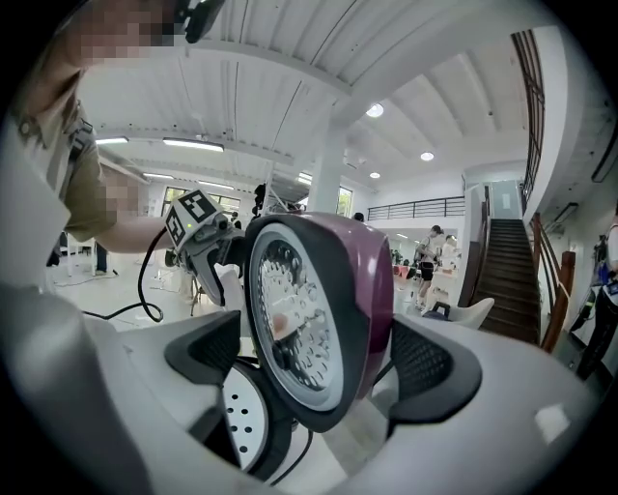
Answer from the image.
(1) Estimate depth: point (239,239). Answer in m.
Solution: about 0.27 m
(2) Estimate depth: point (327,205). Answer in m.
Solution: about 1.41 m
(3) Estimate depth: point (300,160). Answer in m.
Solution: about 2.41 m
